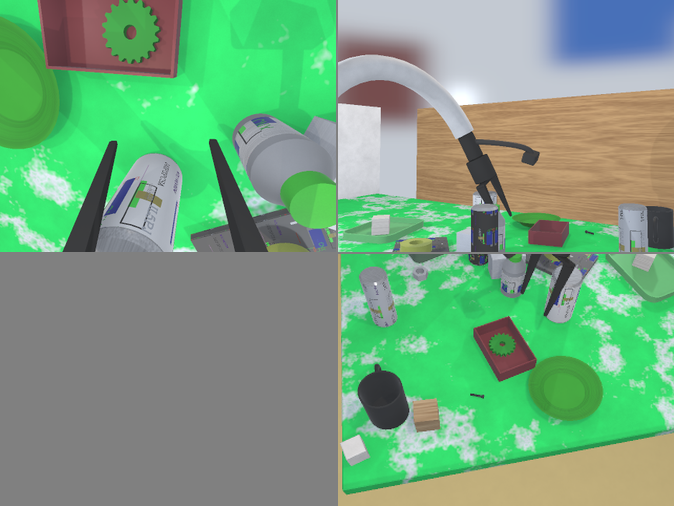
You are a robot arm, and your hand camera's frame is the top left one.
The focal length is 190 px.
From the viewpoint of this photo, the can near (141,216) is 13 centimeters away.
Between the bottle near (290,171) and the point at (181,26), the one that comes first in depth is the bottle near (290,171).
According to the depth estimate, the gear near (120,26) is 19 centimeters from the camera.
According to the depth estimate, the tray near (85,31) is 20 centimeters from the camera.
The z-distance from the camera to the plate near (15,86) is 23 centimeters.
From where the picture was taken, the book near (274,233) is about 23 centimeters away.
